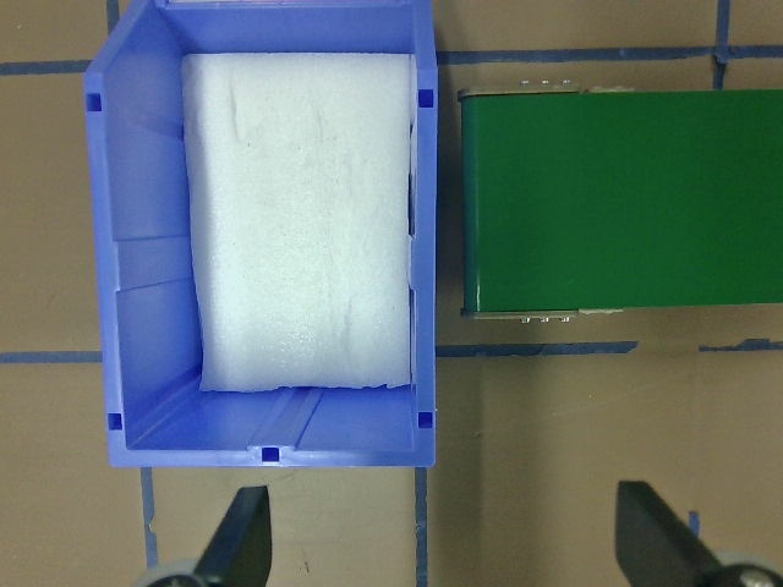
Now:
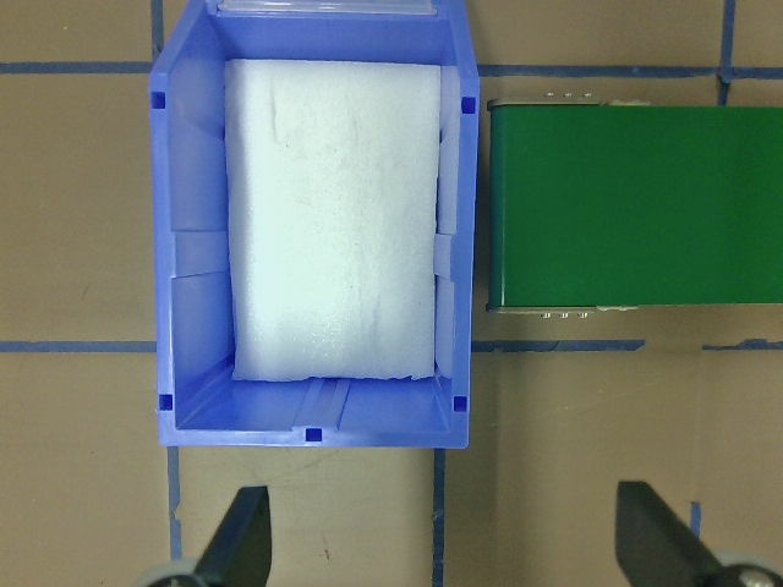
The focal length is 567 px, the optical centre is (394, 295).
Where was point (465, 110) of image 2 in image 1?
[422, 104]
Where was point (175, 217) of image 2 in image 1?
[119, 226]
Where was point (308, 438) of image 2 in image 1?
[265, 458]
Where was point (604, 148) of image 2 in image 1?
[584, 139]
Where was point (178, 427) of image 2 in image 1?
[128, 447]
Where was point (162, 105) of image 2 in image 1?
[98, 108]
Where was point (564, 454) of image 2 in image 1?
[552, 462]
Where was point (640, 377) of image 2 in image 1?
[632, 380]
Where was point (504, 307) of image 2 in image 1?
[479, 312]
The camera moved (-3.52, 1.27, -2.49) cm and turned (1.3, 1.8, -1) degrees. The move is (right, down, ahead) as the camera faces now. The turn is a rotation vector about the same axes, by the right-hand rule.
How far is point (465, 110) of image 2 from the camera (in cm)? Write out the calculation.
Same point in image 1: (422, 104)
Lens distortion: small
Corrected for the turn = (422, 104) rotated by (-1.3, -1.8, 1) degrees = (407, 119)
Disparity in x = 407 - 465 = -58 px
Pixels from centre = 407 - 394 = 13 px
Depth = (focal length × move right - pixels from centre × move ahead) / disparity = (567 × (-3.52) - 13 × (-2.49)) / (-58) = (-1995.84 - (-32.37)) / (-58) = -1963.47 / (-58) = 33.9 cm
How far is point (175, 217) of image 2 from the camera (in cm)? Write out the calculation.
Same point in image 1: (119, 226)
Lens distortion: small
Corrected for the turn = (119, 226) rotated by (-1.3, -1.8, 1) degrees = (99, 233)
Disparity in x = 99 - 175 = -76 px
Pixels from centre = 99 - 394 = -295 px
Depth = (focal length × move right - pixels from centre × move ahead) / disparity = (567 × (-3.52) - (-295) × (-2.49)) / (-76) = (-1995.84 - 734.55) / (-76) = -2730.39 / (-76) = 35.9 cm
